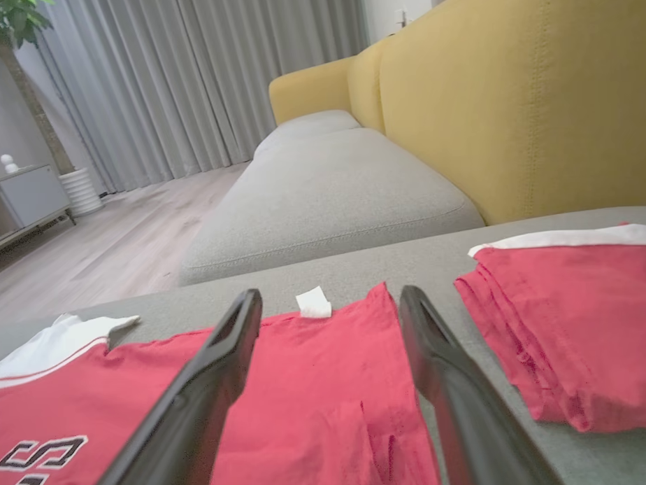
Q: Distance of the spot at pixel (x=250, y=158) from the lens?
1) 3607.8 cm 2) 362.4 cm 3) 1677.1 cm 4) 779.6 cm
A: 2
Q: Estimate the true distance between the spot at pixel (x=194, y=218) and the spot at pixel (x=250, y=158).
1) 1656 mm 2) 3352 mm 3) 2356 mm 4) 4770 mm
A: 1
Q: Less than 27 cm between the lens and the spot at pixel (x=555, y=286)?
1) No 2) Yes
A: 2
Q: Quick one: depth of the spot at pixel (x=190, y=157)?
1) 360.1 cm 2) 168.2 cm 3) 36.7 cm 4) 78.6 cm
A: 1
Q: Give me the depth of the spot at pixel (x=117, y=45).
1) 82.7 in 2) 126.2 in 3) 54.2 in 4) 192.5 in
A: 2
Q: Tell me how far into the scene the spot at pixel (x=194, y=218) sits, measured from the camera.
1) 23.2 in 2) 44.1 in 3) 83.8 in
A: 3
